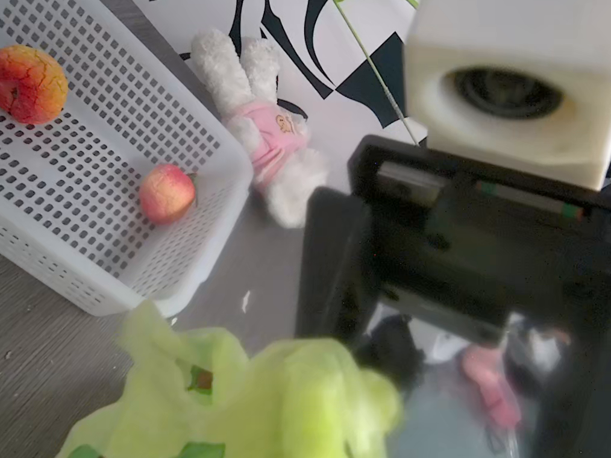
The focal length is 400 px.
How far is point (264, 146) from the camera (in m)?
0.611
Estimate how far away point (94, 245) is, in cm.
41.2
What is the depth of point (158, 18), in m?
0.748
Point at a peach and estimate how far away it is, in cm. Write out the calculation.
Pixel: (23, 74)
Opposite edges: (14, 119), (37, 49)
Size in pixels = sqrt((37 - 14)^2 + (119 - 49)^2) = 74 px
Real size ≈ 6.8 cm
Depth = focal length * real size / size in pixels = 400 * 6.8 / 74 = 36.8 cm
